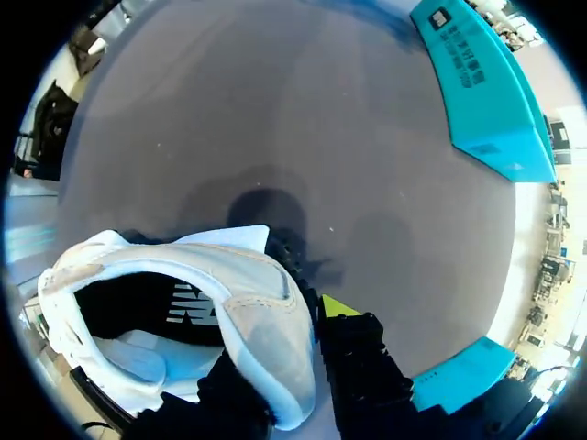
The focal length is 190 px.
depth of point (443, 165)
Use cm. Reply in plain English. That's 19.8 centimetres.
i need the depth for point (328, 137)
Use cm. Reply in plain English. The camera is 17.2 centimetres from point (328, 137).
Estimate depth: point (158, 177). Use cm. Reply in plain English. It's about 14.7 centimetres away.
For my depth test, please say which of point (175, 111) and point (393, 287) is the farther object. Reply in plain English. That would be point (393, 287).
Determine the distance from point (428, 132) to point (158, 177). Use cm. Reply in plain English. It's about 31.7 centimetres.
